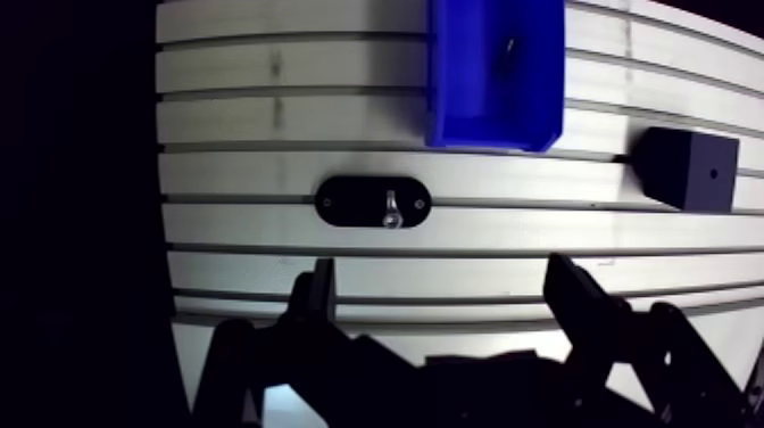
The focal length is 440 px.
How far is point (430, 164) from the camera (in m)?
0.391
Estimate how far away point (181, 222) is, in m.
0.407
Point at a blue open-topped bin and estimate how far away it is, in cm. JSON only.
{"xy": [489, 130], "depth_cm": 36.2}
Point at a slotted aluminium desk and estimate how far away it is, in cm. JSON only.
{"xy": [285, 113], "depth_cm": 38.1}
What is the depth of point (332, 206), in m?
0.386
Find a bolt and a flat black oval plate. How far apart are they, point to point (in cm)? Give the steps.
Bolt: pixel (390, 208), depth ~ 37.2 cm
Flat black oval plate: pixel (346, 203), depth ~ 38.5 cm
Offset in the image plane ~ 3.9 cm
Depth offset = 38.5 - 37.2 = 1.3 cm
Straight-line distance = sqrt(offset in the image plane**2 + depth offset**2) = sqrt(3.9**2 + 1.3**2) = 4.1 cm
